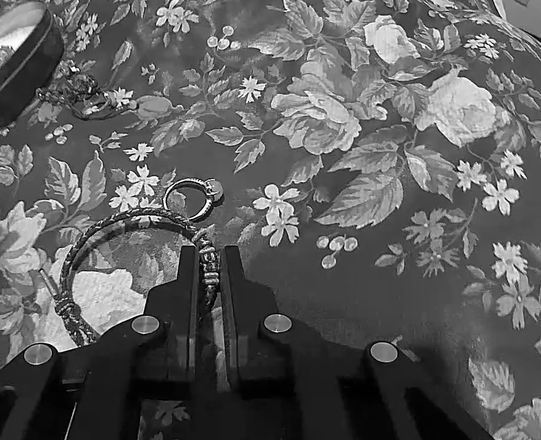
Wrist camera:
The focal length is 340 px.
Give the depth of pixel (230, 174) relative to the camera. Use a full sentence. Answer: The picture puts pixel (230, 174) at a depth of 14.7 cm.
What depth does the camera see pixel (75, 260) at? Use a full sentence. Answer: From the viewpoint of this photo, pixel (75, 260) is 12.2 cm away.
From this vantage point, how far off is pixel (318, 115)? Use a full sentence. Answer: The range from the camera to pixel (318, 115) is 15.9 cm.
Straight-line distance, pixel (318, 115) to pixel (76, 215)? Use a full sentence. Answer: Between pixel (318, 115) and pixel (76, 215), the distance is 12.1 cm.
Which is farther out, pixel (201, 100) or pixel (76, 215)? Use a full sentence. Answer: Of pixel (201, 100) and pixel (76, 215), the more remote from the camera is pixel (201, 100).
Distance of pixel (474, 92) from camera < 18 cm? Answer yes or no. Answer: Yes.
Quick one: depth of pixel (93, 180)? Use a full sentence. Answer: Looking through the camera, pixel (93, 180) is about 13.8 cm away.
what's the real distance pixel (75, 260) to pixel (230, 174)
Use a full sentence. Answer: Going straight from pixel (75, 260) to pixel (230, 174) covers 7.6 cm.
